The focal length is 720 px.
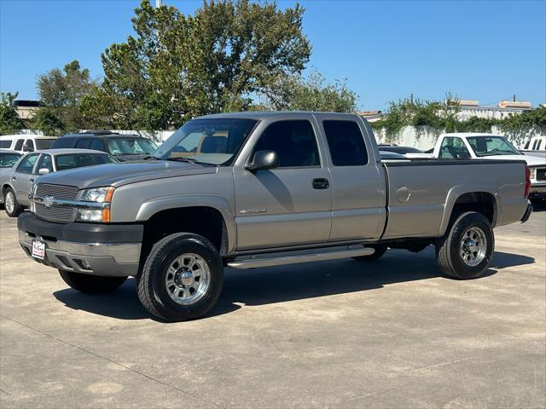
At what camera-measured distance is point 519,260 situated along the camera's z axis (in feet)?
35.5

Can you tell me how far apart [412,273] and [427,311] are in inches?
87.8

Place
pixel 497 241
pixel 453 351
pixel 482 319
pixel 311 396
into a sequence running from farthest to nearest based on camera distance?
pixel 497 241 → pixel 482 319 → pixel 453 351 → pixel 311 396

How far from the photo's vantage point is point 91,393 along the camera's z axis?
506cm

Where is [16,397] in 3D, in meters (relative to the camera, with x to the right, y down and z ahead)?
(-1.77, 1.33, 4.99)

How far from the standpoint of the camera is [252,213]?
7344mm

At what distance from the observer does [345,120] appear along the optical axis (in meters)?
8.38

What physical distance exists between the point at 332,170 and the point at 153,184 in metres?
2.13

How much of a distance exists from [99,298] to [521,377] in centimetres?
463

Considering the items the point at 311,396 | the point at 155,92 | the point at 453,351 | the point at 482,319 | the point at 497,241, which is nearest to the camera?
the point at 311,396

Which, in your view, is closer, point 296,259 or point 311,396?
point 311,396

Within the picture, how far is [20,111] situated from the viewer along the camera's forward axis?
77875mm

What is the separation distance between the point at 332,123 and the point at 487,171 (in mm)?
2389

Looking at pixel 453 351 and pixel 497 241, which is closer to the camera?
pixel 453 351

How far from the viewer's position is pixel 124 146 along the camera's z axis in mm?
18688

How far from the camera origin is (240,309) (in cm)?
756

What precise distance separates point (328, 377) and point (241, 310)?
2261mm

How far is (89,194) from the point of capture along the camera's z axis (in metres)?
6.69

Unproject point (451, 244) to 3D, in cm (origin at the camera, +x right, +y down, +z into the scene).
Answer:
(222, 49, 900)

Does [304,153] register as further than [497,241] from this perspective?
No

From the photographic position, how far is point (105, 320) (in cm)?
711

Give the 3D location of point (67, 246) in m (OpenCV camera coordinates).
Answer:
(-1.91, 0.39, 6.73)

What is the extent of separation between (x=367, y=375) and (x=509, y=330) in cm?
206
